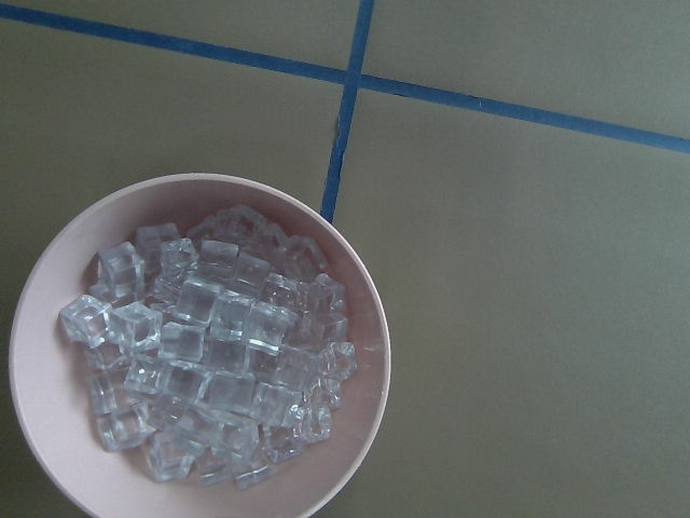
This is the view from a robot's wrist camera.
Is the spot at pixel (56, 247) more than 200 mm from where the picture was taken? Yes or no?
yes
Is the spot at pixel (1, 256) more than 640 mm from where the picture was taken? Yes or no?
no
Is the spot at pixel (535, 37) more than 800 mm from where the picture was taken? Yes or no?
no
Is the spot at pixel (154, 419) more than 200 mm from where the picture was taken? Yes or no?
yes
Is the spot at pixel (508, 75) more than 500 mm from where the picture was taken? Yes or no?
no
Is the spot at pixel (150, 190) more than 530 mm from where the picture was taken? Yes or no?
no
